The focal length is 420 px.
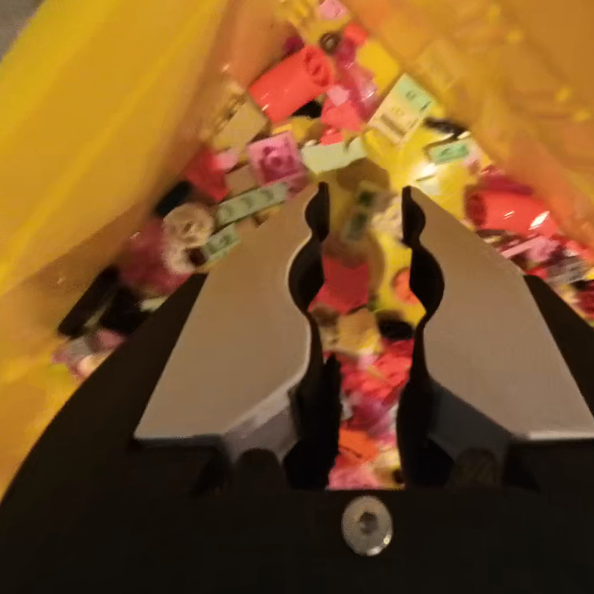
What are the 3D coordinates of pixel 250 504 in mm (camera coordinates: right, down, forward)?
(-5, 24, 58)

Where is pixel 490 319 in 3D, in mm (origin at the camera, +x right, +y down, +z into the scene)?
(38, 4, 79)

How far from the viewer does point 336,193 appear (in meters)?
0.160

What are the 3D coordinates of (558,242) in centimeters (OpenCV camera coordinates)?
(11.2, -2.3, 16.2)

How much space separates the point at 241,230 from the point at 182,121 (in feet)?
0.182

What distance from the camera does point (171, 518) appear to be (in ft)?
0.193

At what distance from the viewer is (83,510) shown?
65 mm

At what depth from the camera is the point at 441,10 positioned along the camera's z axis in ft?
0.289

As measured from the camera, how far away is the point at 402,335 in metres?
0.178

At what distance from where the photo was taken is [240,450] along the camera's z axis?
0.070 meters

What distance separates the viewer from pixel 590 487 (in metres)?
0.056

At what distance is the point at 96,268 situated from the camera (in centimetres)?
16.6

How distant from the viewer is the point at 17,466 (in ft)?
0.561
